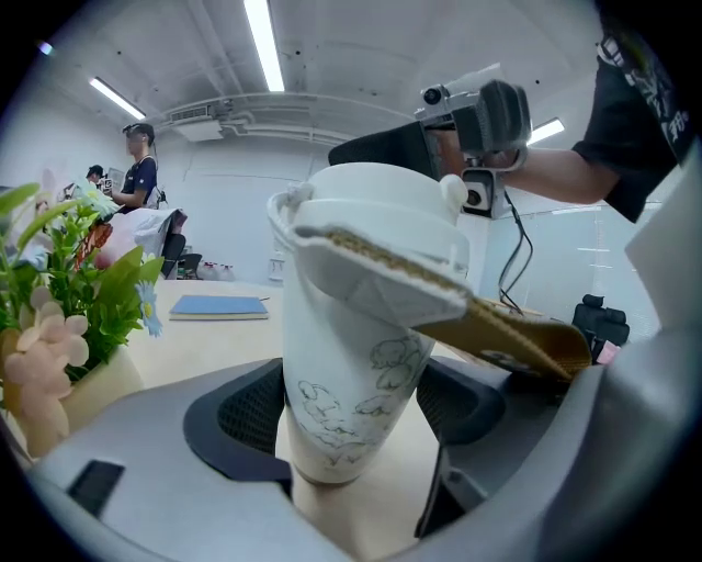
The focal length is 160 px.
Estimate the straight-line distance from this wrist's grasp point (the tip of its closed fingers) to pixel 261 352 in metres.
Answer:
0.209

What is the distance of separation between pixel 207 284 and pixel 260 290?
0.203 metres

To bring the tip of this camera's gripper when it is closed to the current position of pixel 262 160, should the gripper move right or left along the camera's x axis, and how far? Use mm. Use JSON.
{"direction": "left", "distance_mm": 1645}

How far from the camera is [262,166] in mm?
2484

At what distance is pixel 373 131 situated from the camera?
98.03 inches

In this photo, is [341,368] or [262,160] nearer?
[341,368]

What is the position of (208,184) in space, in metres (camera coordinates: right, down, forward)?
(-2.716, -1.825, 2.330)

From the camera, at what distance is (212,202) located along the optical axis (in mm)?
2388

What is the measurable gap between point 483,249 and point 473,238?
0.378 metres

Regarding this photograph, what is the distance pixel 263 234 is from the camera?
262.0 cm

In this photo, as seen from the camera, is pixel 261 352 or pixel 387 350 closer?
pixel 387 350

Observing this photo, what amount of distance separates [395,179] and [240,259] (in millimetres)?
3210

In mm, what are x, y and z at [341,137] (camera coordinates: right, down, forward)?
(-145, -2199, 2093)

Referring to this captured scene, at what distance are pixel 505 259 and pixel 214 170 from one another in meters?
6.066

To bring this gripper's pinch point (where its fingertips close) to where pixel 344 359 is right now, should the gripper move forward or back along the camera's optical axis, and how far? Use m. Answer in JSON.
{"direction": "back", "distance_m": 0.060}

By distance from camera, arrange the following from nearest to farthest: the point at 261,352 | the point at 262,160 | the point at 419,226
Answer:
the point at 419,226
the point at 261,352
the point at 262,160

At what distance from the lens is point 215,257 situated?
249.2 cm

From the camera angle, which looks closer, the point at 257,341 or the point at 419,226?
the point at 419,226

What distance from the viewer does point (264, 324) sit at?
336 millimetres

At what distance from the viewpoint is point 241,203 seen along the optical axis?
8.201ft

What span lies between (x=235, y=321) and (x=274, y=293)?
0.918 feet

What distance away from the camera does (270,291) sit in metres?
0.614

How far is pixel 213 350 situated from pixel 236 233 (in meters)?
3.096

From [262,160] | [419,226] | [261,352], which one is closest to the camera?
[419,226]

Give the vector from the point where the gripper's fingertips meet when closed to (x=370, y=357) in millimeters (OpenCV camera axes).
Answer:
(-2, -29, -61)

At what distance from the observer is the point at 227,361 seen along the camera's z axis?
7.58 inches

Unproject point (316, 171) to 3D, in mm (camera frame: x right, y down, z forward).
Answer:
(-627, -1969, 2665)
